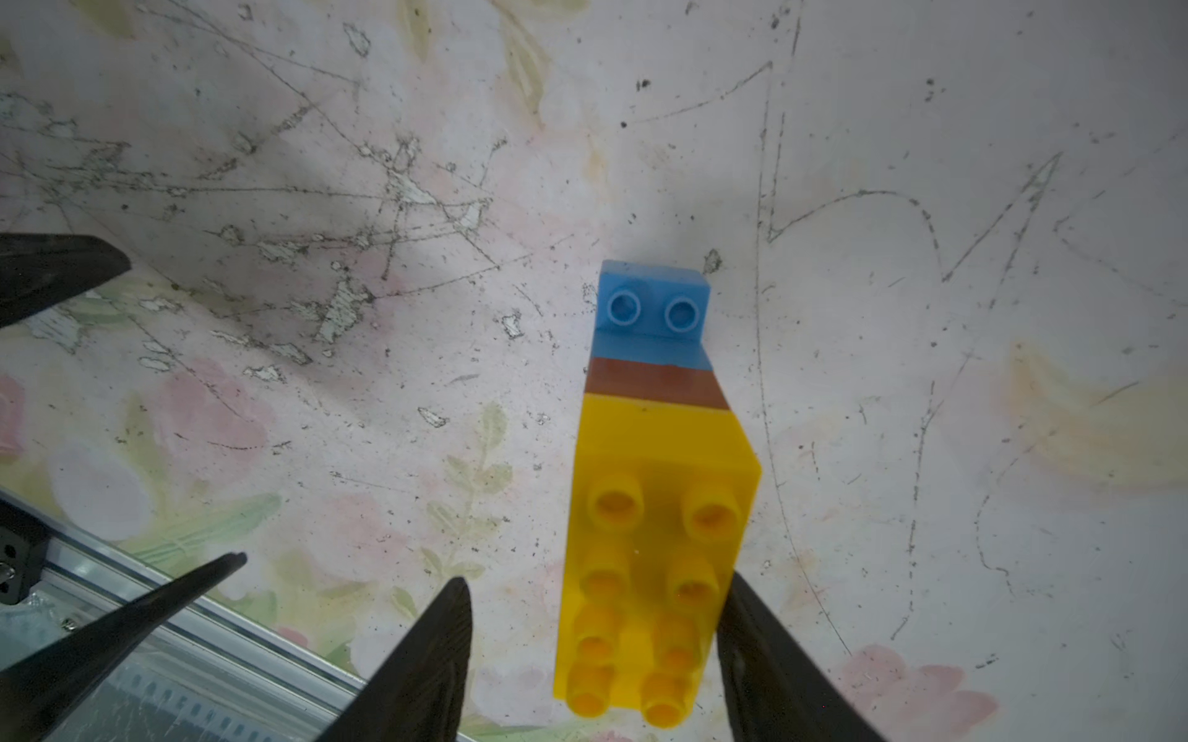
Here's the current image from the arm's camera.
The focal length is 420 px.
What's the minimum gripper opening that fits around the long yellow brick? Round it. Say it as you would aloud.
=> three centimetres
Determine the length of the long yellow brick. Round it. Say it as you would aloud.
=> six centimetres
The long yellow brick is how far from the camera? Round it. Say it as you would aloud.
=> eight centimetres
